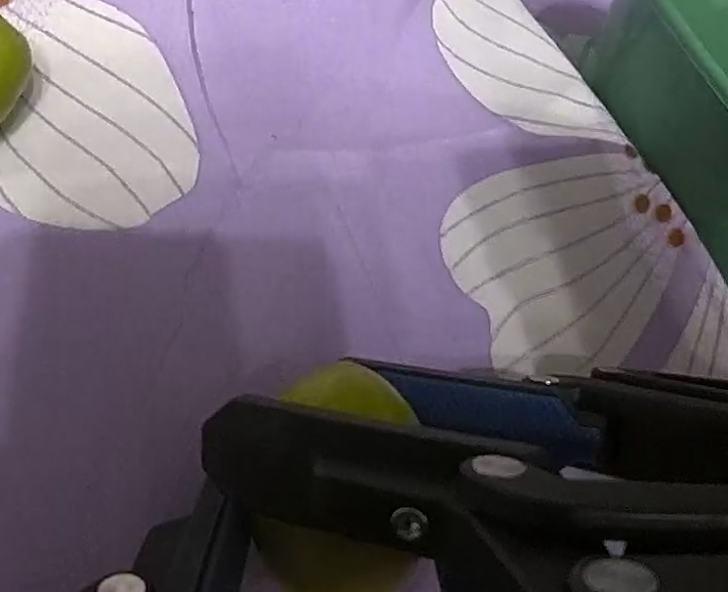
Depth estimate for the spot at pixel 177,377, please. That's 133 mm.
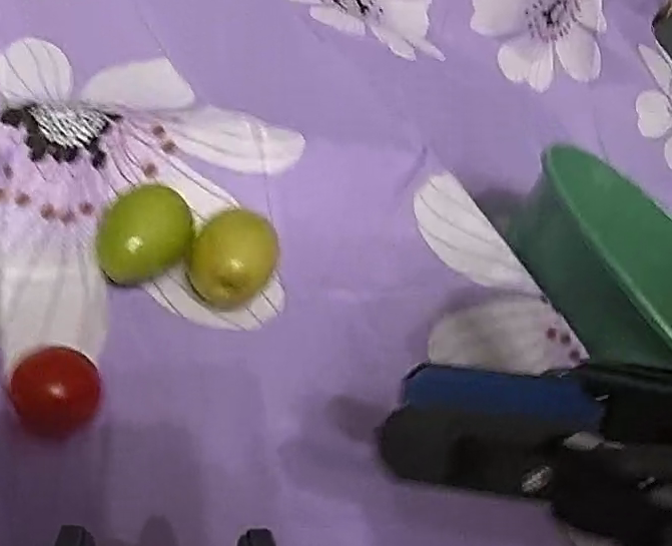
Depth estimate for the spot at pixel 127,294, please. That's 221 mm.
